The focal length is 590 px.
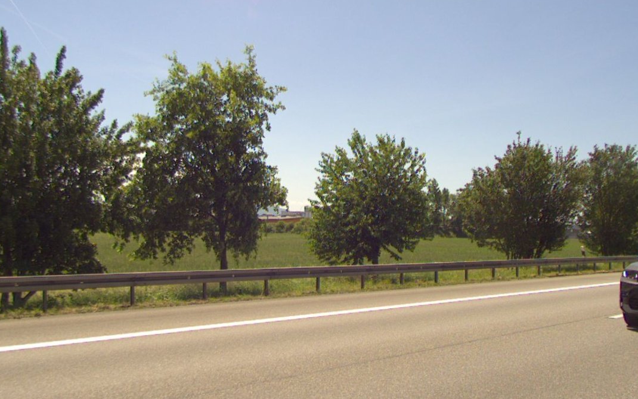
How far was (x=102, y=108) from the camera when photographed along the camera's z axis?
17.7 m

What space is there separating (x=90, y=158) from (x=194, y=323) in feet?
25.8

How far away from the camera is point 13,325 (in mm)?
9670

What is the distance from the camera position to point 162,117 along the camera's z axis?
65.7 ft

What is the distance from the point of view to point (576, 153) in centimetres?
3633

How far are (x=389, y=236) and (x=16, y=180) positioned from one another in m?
16.1

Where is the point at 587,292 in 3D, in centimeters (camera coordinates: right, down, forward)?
(754, 254, 1705)

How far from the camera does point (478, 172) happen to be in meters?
34.4

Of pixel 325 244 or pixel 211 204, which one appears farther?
pixel 325 244

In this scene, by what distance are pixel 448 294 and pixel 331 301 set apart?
382 cm

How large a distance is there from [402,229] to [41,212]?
16.8m

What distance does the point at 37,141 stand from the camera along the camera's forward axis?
15.0 metres

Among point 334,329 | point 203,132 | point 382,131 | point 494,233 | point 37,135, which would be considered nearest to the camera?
point 334,329

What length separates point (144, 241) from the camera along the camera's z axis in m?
20.4

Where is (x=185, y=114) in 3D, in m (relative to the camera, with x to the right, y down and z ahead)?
(-4.35, -2.64, 19.22)

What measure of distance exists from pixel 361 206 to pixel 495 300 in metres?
11.6

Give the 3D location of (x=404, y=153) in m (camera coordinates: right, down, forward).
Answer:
(3.89, -2.01, 27.71)

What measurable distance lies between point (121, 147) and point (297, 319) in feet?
27.0

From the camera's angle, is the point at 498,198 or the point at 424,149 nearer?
the point at 424,149

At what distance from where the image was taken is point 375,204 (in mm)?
26315

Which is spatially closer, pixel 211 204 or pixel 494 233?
pixel 211 204

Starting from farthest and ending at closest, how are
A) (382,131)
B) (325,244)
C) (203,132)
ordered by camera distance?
1. (382,131)
2. (325,244)
3. (203,132)

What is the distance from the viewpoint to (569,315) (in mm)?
11805
